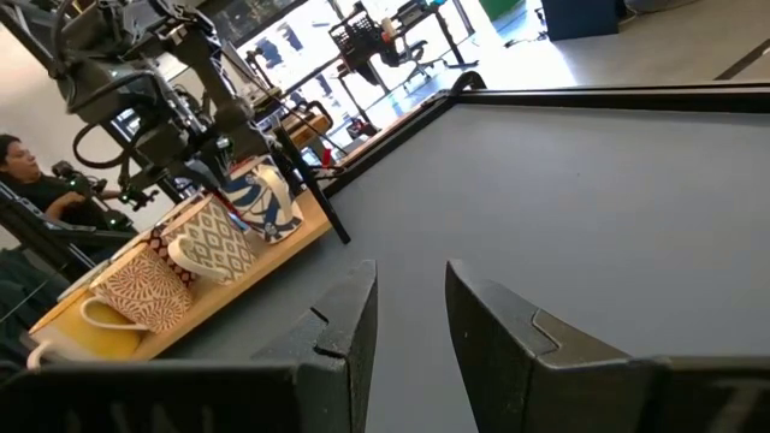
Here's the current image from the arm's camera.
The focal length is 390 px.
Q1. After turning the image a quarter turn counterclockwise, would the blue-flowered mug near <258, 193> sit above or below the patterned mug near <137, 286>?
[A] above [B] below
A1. [A] above

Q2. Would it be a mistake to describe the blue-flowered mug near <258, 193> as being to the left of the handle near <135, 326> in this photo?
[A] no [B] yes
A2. [B] yes

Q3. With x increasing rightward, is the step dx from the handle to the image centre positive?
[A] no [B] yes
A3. [B] yes

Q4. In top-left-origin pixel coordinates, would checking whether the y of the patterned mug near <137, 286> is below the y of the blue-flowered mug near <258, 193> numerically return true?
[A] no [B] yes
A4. [A] no

